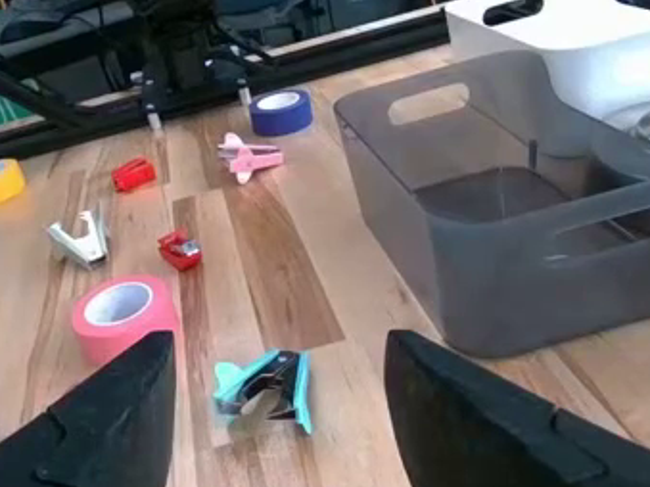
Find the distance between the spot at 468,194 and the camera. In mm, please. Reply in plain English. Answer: In this image, the depth of the spot at 468,194 is roughly 446mm.
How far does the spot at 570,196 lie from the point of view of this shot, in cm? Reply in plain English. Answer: In this image, the depth of the spot at 570,196 is roughly 41.9cm.
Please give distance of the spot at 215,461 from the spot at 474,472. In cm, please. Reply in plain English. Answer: A straight line from the spot at 215,461 to the spot at 474,472 would be 22.7cm long.
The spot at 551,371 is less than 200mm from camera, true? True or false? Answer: false
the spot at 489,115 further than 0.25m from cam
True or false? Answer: true
